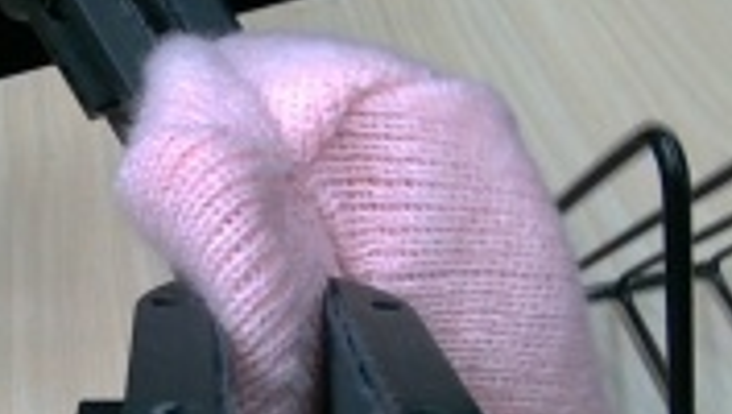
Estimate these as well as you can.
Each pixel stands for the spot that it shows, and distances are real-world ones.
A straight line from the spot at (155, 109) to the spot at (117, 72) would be 4.8 cm long.
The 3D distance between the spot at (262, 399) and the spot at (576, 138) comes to 30.6 cm.
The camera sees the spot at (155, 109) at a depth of 11.6 cm.
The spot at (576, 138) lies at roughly 37.9 cm from the camera.
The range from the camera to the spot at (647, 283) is 32.8 cm.
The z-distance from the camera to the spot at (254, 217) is 9.7 cm.
